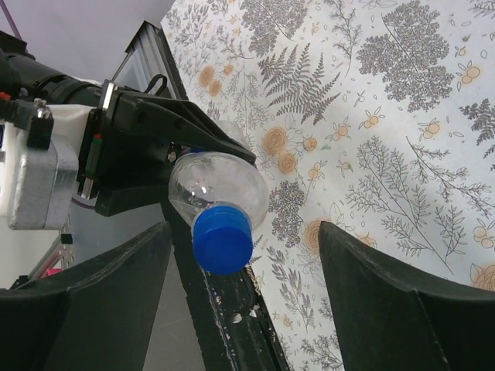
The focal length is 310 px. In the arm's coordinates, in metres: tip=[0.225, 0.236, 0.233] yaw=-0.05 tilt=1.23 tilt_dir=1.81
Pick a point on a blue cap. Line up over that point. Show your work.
Blue cap: pixel (222, 236)
Where the gripper would land: (244, 227)
Offset right in the image ≈ -0.006 m
Offset up in the image ≈ -0.004 m
Image right, in the arm's axes = (cos(yaw), sin(yaw)) = (cos(-0.05), sin(-0.05)) = (0.999, -0.050)
Image up, in the arm's axes = (-sin(yaw), cos(yaw)) = (0.050, 0.999)
Move = offset right × image right + offset up × image up = -0.006 × (0.999, -0.050) + (-0.004) × (0.050, 0.999) = (-0.006, -0.004) m
New position = tip + move = (0.225, 0.236) + (-0.006, -0.004) = (0.219, 0.232) m
Length of the move = √((-0.006)² + (-0.004)²) = 0.007 m
Lined up already (within 0.02 m)? 0.007 < 0.02, so yes
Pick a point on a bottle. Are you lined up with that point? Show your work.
Bottle: pixel (217, 192)
Where the gripper would land: (244, 227)
Offset right in the image ≈ -0.027 m
Offset up in the image ≈ 0.023 m
Image right, in the arm's axes = (cos(yaw), sin(yaw)) = (cos(-0.05), sin(-0.05)) = (0.999, -0.050)
Image up, in the arm's axes = (-sin(yaw), cos(yaw)) = (0.050, 0.999)
Move = offset right × image right + offset up × image up = -0.027 × (0.999, -0.050) + 0.023 × (0.050, 0.999) = (-0.026, 0.024) m
New position = tip + move = (0.225, 0.236) + (-0.026, 0.024) = (0.199, 0.260) m
Length of the move = √((-0.026)² + 0.024²) = 0.035 m
Lined up (within 0.02 m)? 0.035 ≥ 0.02, so no
